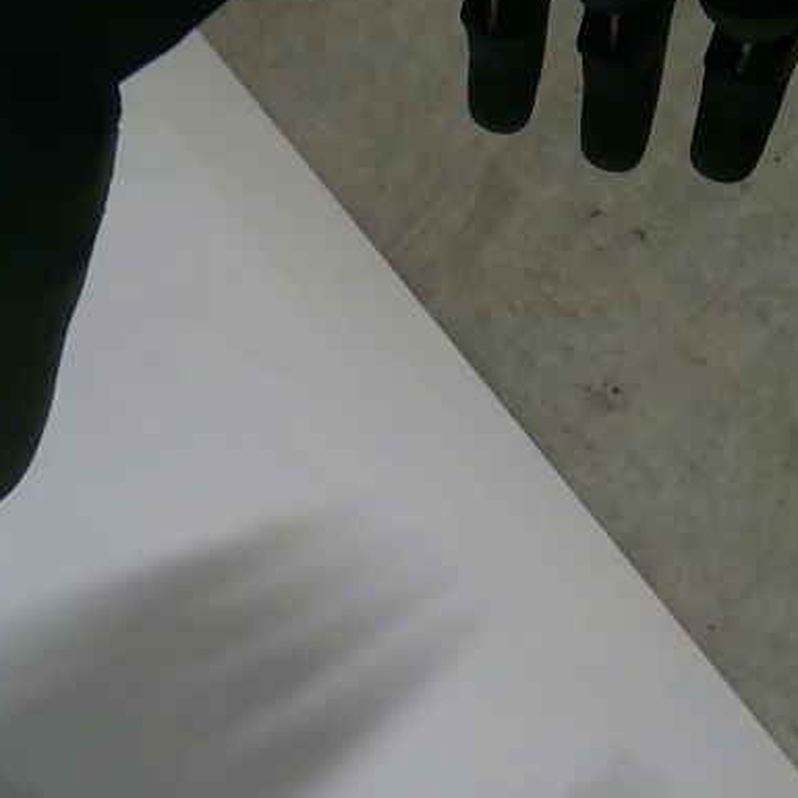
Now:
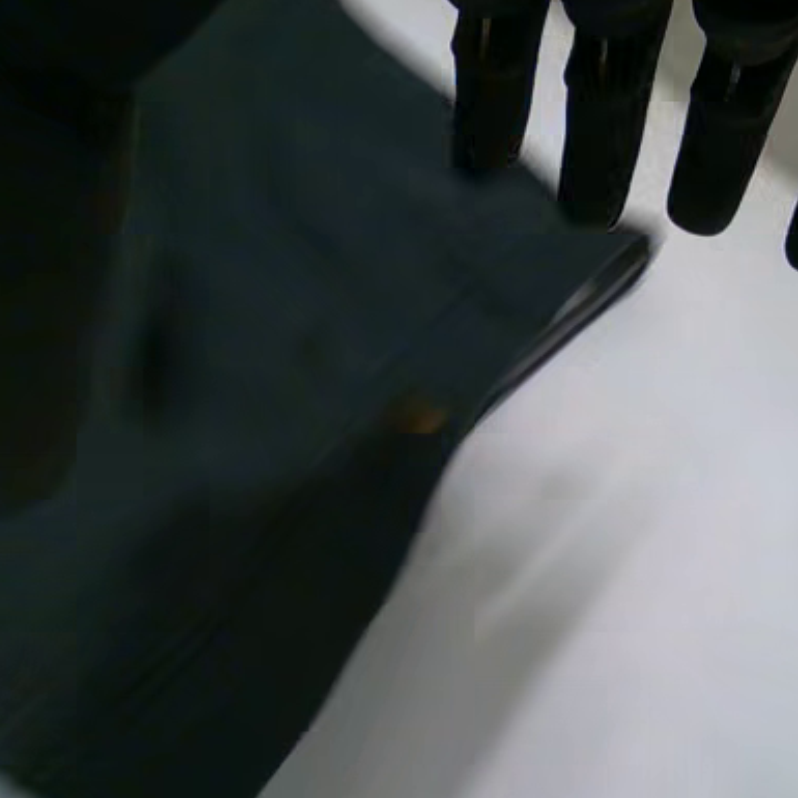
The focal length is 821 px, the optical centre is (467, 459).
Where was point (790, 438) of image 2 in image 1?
[420, 750]
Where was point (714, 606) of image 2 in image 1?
out of view
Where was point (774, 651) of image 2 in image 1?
out of view
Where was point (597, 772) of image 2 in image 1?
out of view
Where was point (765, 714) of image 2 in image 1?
out of view
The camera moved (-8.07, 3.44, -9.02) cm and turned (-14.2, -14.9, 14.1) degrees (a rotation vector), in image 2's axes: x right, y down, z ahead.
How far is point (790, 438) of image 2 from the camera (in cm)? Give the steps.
Same point in image 1: (420, 750)
Lens distortion: small
With the camera's turn undone = (420, 750) rotated by (14.2, 14.9, -14.1) degrees = (678, 518)
Parallax in x = 678 − 790 = -112 px
Pixels from centre = 678 − 467 = 211 px
Depth = (focal length × move right − pixels from centre × move ahead) ÷ parallax = (821 × (-8.07) − 211 × (-9.02)) ÷ (-112) = (-6625.47 − (-1903.22)) ÷ (-112) = -4722.25 ÷ (-112) = 42.2 cm
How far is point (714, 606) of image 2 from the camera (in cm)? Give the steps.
Same point in image 1: out of view, so can't triangulate
Depth by eye ≈ 32.6 cm
